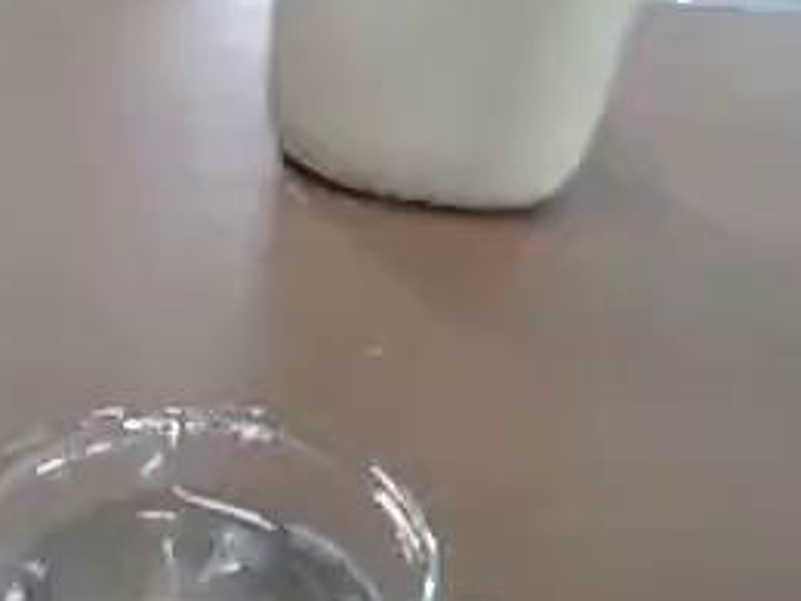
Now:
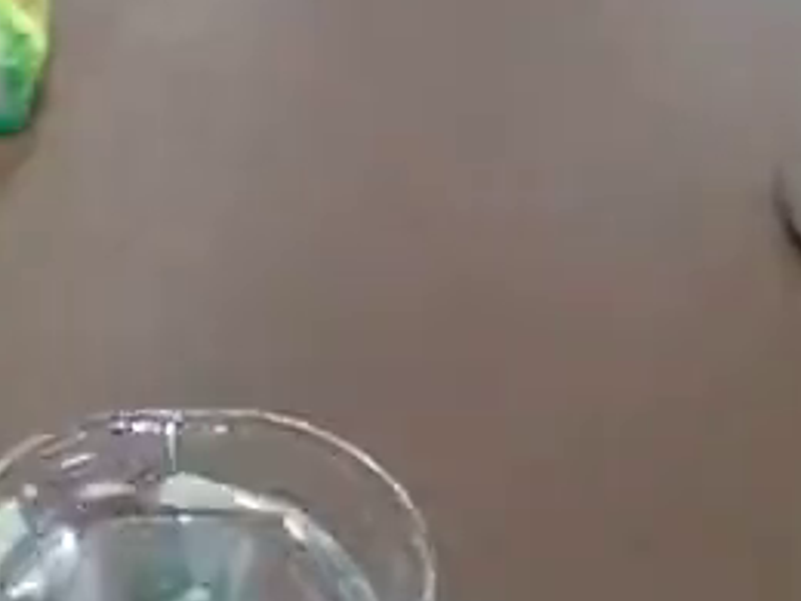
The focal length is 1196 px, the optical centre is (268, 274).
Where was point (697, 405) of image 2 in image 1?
[173, 328]
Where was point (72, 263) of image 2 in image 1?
out of view
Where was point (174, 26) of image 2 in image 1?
out of view
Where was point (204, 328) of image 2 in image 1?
out of view
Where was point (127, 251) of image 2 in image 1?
out of view
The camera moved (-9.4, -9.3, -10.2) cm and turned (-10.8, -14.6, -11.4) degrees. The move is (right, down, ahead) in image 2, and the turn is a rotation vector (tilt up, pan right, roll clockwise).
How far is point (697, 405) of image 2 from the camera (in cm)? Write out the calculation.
In image 1: (173, 328)
Lens distortion: small
With the camera's turn undone = (173, 328) rotated by (10.8, 14.6, 11.4) degrees = (493, 111)
Disparity in y = 111 - 405 = -294 px
Pixels from centre = 111 - 274 = -163 px
Depth = (focal length × move down - pixels from centre × move ahead) / disparity = (1196 × (-9.3) - (-163) × (-10.2)) / (-294) = (-11122.8 - 1662.6) / (-294) = -12785.4 / (-294) = 43.5 cm
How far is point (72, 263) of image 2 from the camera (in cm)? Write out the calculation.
In image 1: out of view, so can't triangulate
Depth ≈ 44.4 cm
